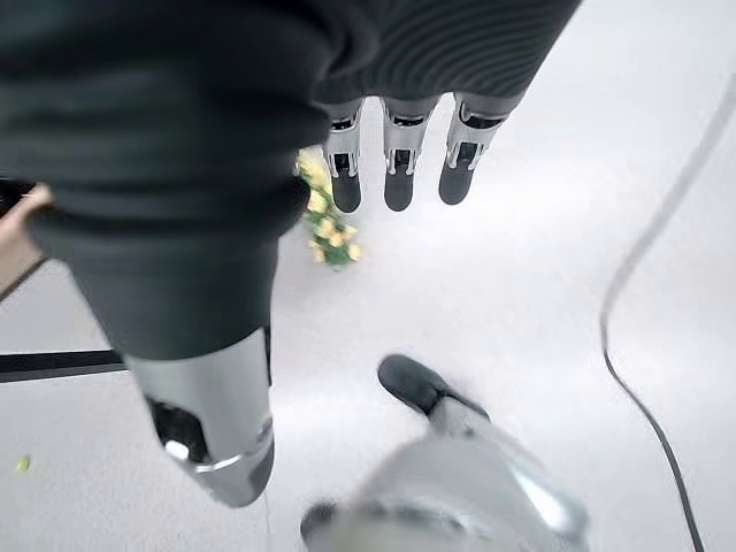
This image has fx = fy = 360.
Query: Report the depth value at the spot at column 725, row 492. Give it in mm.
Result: 560
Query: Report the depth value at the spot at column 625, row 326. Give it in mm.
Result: 619
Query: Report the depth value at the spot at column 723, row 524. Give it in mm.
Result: 553
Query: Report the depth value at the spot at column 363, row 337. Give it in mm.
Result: 656
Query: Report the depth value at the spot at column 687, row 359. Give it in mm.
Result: 599
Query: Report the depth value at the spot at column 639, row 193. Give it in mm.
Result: 654
